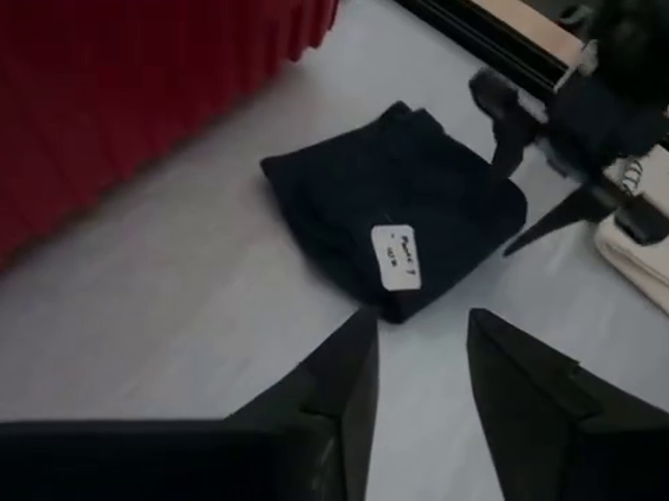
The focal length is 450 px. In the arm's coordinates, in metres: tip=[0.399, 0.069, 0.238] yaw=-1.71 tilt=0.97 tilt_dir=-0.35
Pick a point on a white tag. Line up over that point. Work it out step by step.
White tag: at (395, 257)
Where the gripper would land: (308, 472)
Gap right in the image ≈ 0.048 m
Gap up in the image ≈ 0.151 m
Image right, in the arm's axes = (cos(yaw), sin(yaw)) = (cos(-1.71), sin(-1.71)) = (-0.139, -0.990)
Image up, in the arm's axes = (-sin(yaw), cos(yaw)) = (0.990, -0.139)
Move = gap right × image right + gap up × image up = 0.048 × (-0.139, -0.990) + 0.151 × (0.990, -0.139) = (0.143, -0.069) m
New position = tip + move = (0.399, 0.069) + (0.143, -0.069) = (0.542, 0.000) m
Length of the move = √(0.143² + (-0.069)²) = 0.159 m
Already lined up (within 0.02 m)? 0.159 ≥ 0.02, so no
